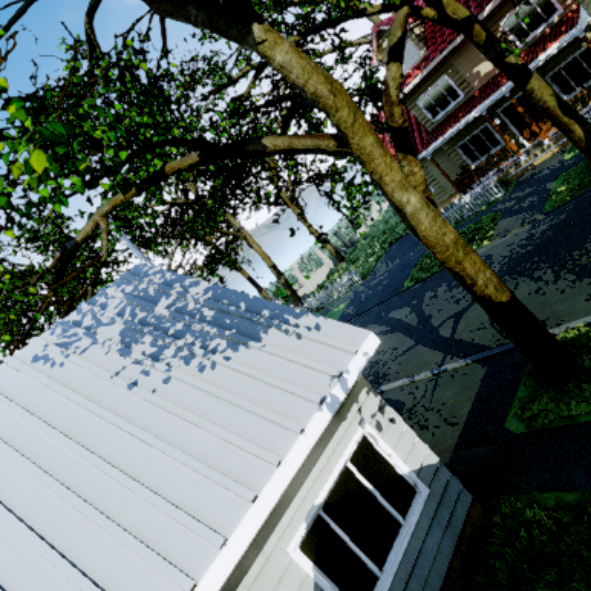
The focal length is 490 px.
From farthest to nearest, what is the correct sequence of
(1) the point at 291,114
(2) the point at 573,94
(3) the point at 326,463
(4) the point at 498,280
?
1. (2) the point at 573,94
2. (1) the point at 291,114
3. (4) the point at 498,280
4. (3) the point at 326,463

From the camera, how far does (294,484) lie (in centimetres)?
603

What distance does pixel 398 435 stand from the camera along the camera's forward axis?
715 cm

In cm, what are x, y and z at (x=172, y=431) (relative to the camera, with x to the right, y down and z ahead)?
(-152, 164, 605)

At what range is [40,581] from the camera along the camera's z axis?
4.84 meters

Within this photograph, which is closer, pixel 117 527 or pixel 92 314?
pixel 117 527

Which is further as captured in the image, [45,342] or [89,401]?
[45,342]

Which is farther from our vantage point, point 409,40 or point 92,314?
point 409,40

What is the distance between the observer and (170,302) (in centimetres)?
815

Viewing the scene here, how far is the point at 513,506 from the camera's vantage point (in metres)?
7.16

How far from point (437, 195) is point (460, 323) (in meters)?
15.5

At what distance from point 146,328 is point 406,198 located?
4.54 m

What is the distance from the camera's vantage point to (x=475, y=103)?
21393 millimetres

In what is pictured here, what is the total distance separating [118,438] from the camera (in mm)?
6070

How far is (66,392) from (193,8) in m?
6.13

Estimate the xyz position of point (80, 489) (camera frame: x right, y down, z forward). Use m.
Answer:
(-2.43, 2.17, 5.58)

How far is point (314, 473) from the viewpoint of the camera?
20.4 ft

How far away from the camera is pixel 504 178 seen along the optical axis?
875 inches

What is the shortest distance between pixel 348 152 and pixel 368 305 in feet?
53.6

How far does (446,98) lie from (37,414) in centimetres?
2290

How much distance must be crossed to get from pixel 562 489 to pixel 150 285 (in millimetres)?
7003

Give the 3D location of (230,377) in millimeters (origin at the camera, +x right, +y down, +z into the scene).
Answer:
(-885, 1084, 6629)

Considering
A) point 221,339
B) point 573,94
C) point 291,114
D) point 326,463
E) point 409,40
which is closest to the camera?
point 326,463
